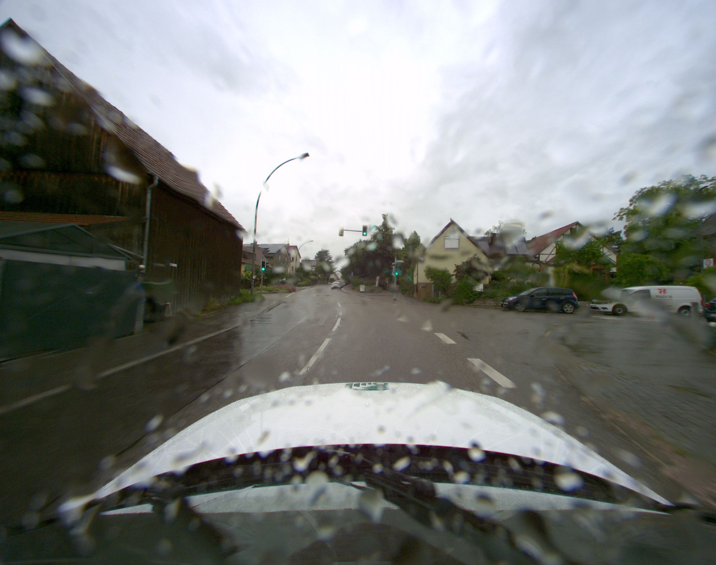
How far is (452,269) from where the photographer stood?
2644 centimetres

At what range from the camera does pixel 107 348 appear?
590 cm

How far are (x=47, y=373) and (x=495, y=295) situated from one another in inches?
891

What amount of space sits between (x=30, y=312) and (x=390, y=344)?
700cm

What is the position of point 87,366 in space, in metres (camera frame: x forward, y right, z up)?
(4.73, -4.87, -1.49)

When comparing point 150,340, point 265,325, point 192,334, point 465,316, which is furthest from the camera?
point 465,316

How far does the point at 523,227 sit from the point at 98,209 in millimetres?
74386

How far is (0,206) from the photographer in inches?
348

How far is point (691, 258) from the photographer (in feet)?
75.3

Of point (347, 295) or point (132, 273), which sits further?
point (347, 295)

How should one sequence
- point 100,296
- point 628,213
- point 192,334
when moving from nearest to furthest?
point 100,296 → point 192,334 → point 628,213

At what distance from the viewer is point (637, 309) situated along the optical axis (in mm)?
15608

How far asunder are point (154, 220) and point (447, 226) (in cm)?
2349

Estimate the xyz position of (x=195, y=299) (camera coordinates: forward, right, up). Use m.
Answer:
(12.50, -7.83, -0.84)

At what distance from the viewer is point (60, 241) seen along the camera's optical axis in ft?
17.8

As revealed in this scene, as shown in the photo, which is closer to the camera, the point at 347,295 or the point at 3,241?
the point at 3,241

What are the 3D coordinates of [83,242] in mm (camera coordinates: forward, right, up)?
(5808, -6060, 812)

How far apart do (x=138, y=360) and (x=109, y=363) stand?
46 centimetres

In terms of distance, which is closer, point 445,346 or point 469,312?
point 445,346

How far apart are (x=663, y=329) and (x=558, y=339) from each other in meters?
4.29

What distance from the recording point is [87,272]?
5808mm

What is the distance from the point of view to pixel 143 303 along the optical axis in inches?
287

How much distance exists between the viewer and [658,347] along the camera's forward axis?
241 inches
